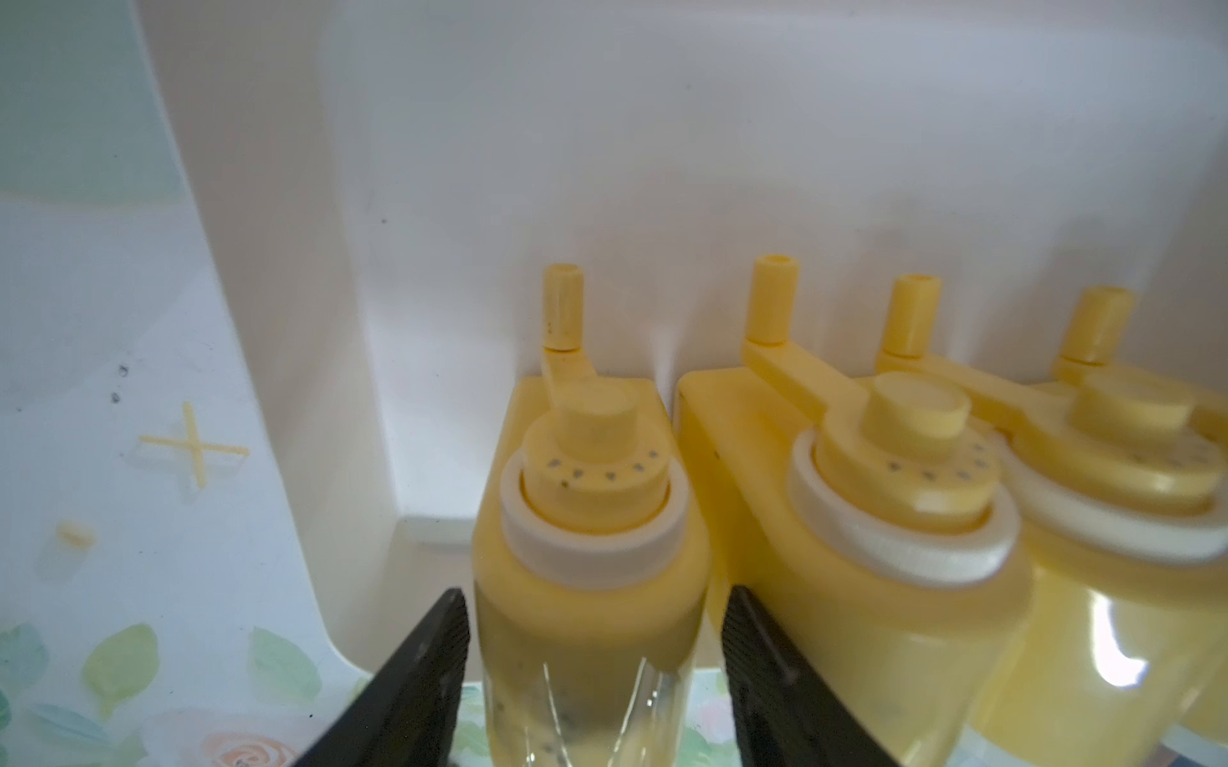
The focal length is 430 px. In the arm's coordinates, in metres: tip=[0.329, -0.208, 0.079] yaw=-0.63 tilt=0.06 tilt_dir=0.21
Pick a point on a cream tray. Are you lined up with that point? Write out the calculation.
Cream tray: at (664, 167)
Where the gripper would land: (601, 614)
Error right in the picture ≈ 0.022 m
Error up in the picture ≈ 0.084 m
Picture right, in the arm's axes = (cos(yaw), sin(yaw)) = (cos(-0.63), sin(-0.63)) = (0.808, -0.589)
Picture up, in the arm's axes = (-sin(yaw), cos(yaw)) = (0.589, 0.808)
Move = error right × picture right + error up × picture up = 0.022 × (0.808, -0.589) + 0.084 × (0.589, 0.808) = (0.067, 0.055) m
New position = tip + move = (0.329, -0.208) + (0.067, 0.055) = (0.396, -0.153) m
Distance to move = √(0.067² + 0.055²) = 0.087 m
Lined up (within 0.02 m)? 0.087 ≥ 0.02, so no
